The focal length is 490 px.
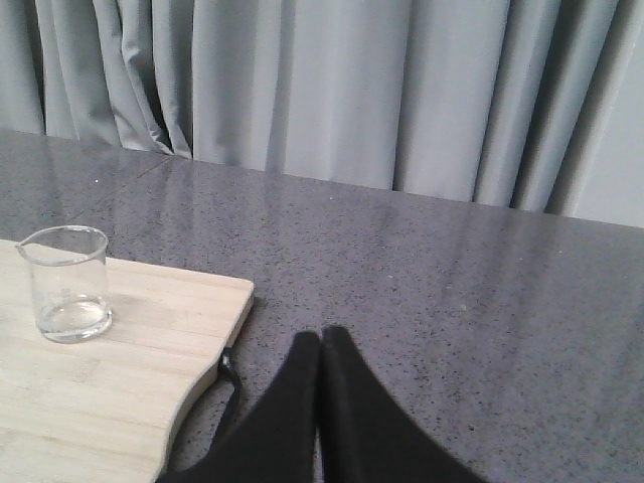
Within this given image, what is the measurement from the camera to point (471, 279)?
485 millimetres

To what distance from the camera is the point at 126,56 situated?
2.119ft

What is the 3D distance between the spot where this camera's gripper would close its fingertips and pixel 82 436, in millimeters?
198

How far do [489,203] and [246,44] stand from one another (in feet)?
1.299

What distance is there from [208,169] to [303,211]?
17.9 cm

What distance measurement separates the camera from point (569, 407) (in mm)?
337

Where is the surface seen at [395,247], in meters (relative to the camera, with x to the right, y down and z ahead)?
(0.076, 0.017, 0.533)

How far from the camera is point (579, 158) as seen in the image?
65.6 cm

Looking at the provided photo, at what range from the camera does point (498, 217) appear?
640 mm

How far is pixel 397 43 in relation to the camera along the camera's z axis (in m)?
0.623

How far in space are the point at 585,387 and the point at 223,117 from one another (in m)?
0.544

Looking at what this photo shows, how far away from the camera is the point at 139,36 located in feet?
2.099

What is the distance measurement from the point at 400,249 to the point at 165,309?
264 mm

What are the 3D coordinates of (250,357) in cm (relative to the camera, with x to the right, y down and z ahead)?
(-5.3, 8.9, 34.7)

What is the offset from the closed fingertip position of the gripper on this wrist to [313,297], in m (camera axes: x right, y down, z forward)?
(-0.011, 0.025, 0.308)

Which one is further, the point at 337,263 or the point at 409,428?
the point at 337,263

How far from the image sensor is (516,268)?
51.8cm

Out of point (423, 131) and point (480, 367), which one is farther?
point (423, 131)

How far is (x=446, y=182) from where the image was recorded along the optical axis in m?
0.682

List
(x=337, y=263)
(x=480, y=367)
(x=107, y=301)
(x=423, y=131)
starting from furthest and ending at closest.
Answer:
1. (x=423, y=131)
2. (x=337, y=263)
3. (x=480, y=367)
4. (x=107, y=301)

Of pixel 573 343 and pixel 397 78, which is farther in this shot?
pixel 397 78

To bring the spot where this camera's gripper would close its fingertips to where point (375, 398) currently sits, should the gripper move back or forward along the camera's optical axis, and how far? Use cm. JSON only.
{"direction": "back", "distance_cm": 3.4}

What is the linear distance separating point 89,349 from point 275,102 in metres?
0.465

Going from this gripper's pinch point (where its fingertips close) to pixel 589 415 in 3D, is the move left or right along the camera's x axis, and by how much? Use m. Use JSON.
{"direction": "right", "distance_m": 0.175}

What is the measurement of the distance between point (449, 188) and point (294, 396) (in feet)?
2.071

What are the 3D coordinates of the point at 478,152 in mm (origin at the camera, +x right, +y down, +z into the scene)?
(204, -105, 659)

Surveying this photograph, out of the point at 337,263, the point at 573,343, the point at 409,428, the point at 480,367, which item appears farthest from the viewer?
the point at 337,263
